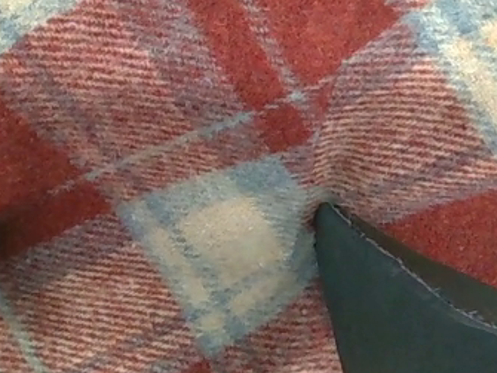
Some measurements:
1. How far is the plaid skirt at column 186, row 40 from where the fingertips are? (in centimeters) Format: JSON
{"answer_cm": 4.7}
